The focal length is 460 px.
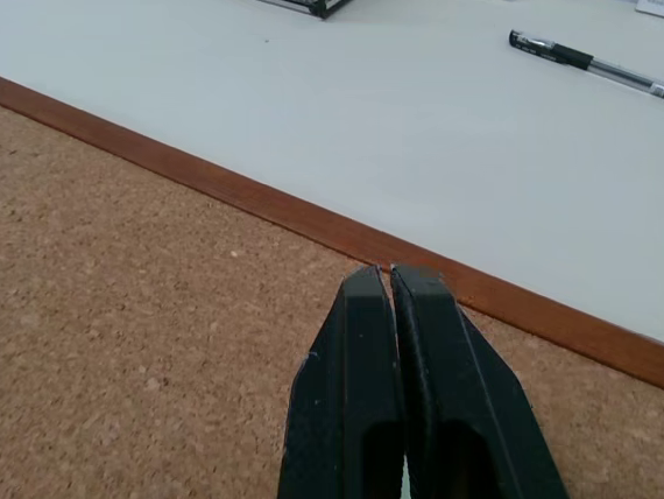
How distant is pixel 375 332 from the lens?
7.2 cm

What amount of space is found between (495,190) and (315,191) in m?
0.091

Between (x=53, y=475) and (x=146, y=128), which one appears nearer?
(x=53, y=475)

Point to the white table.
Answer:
(358, 100)

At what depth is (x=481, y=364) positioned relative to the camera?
68mm

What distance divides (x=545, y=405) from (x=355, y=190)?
0.410ft

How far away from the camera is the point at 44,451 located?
13.2 centimetres

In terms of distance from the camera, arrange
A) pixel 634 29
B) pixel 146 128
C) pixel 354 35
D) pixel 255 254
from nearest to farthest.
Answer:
pixel 255 254 < pixel 146 128 < pixel 354 35 < pixel 634 29

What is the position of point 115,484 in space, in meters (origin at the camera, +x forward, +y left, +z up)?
(0.127, 0.059, -0.065)

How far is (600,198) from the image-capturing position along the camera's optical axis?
0.230m

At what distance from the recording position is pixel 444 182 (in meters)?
0.232

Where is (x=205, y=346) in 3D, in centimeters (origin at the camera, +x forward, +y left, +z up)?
(15.5, 4.2, -3.3)

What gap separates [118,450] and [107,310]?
1.99 inches

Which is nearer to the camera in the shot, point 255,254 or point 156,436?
point 156,436

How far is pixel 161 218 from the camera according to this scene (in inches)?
7.65

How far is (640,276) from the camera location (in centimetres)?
19.6

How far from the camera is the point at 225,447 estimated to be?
13.4cm

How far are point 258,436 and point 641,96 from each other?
329 millimetres
